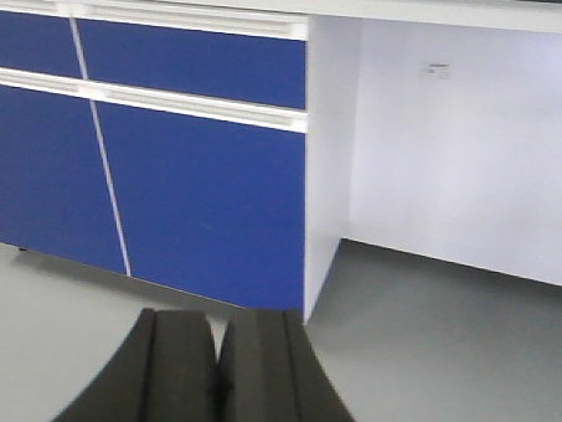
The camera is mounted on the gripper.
**Question:** blue cabinet doors visible? Answer yes or no.
**Answer:** Yes

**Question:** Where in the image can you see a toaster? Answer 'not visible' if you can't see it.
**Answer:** not visible

